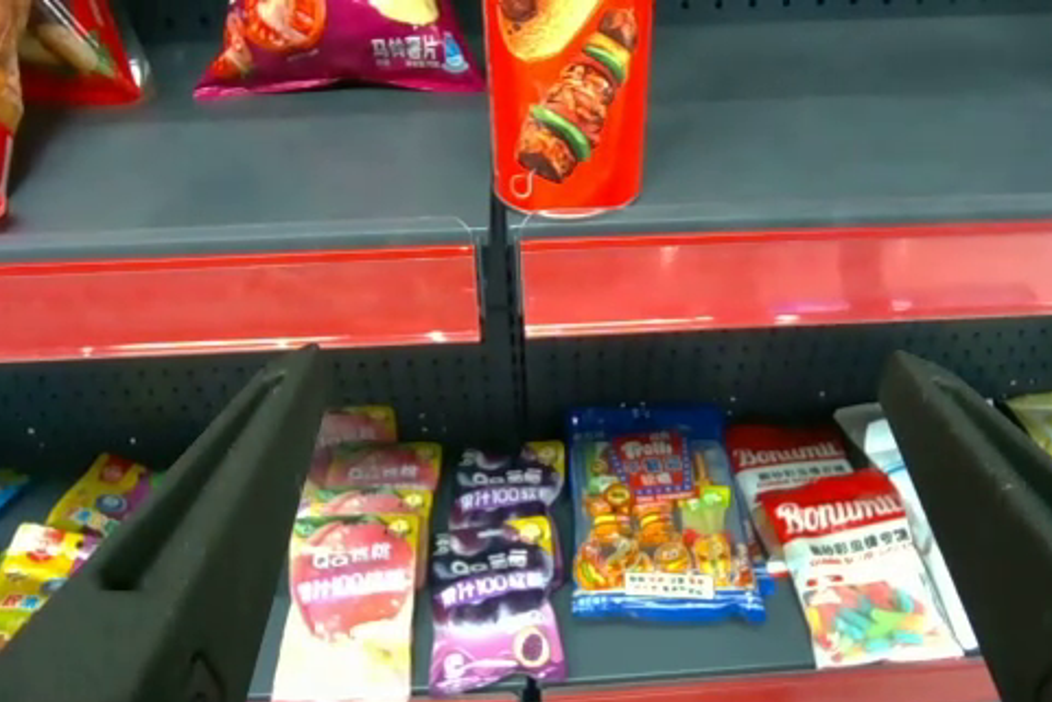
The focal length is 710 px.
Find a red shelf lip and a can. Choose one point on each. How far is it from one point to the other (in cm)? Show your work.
Red shelf lip: pixel (1000, 270), depth ≈ 29.6 cm
Can: pixel (567, 44), depth ≈ 25.5 cm
Gap across the image ≈ 19.5 cm
Depth gap = 29.6 - 25.5 = 4.1 cm
Total distance = √(gap across the image² + depth gap²) = √(19.5² + 4.1²) = 19.9 cm
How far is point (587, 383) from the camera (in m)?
0.74
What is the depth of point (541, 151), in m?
0.28
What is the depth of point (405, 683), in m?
0.57
